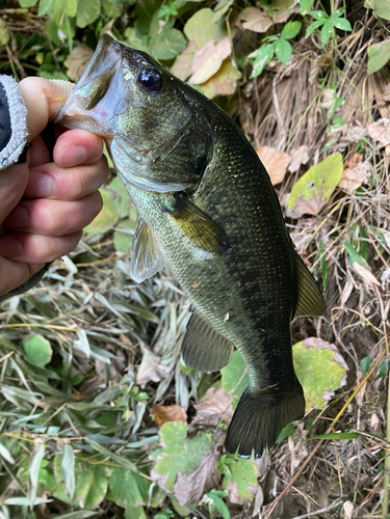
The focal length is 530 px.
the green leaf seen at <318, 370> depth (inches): 16.9
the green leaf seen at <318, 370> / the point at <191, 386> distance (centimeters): 17.1
